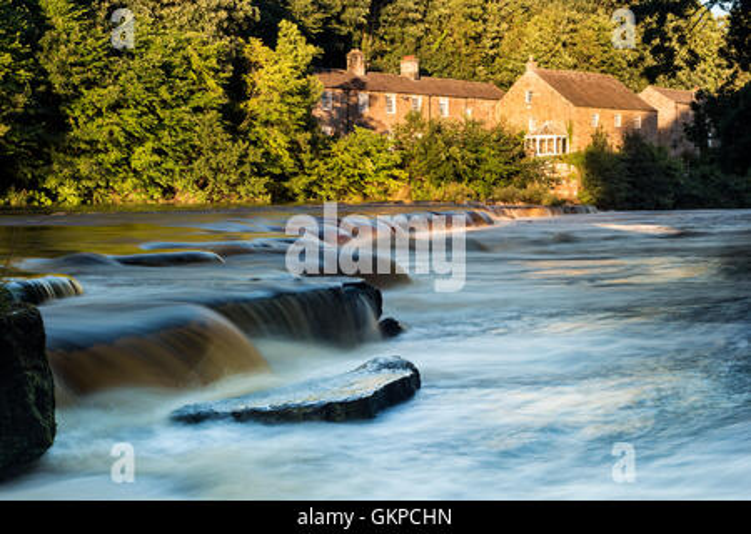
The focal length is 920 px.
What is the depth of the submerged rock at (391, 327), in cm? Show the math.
Opposite edges: (379, 328), (403, 328)
Real size ≈ 29.3 cm
Size in pixels = 403 − 379 = 24 px
Depth = focal length × real size ÷ size in pixels = 920 × 29.3 ÷ 24 = 1123.2 cm
